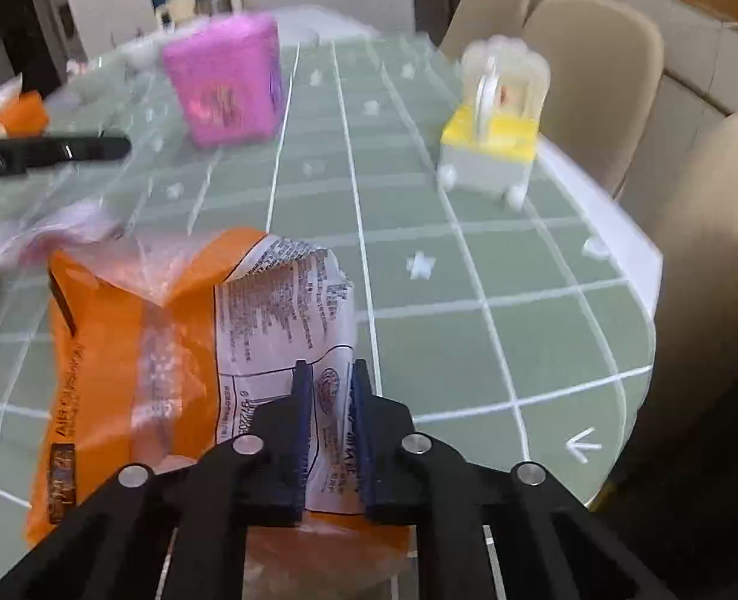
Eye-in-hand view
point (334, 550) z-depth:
9.1 centimeters.
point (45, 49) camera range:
206.9 centimeters.
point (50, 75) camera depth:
226.3 centimeters.
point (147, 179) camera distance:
24.4 centimeters.
